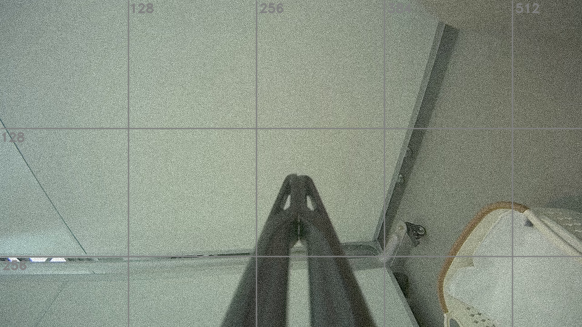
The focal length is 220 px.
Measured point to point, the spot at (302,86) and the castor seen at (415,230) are 580 mm apart.
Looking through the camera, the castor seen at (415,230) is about 715 mm away.
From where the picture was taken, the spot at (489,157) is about 498 mm away.
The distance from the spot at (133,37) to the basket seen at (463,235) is 824 mm.
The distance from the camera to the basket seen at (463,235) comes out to 404 mm.
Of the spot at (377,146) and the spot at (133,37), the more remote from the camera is the spot at (377,146).
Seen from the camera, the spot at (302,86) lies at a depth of 604 mm.
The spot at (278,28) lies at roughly 532 mm from the camera.
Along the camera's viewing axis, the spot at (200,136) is 647 mm out.
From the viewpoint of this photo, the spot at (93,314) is 630 mm away.
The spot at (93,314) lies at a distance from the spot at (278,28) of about 969 mm.
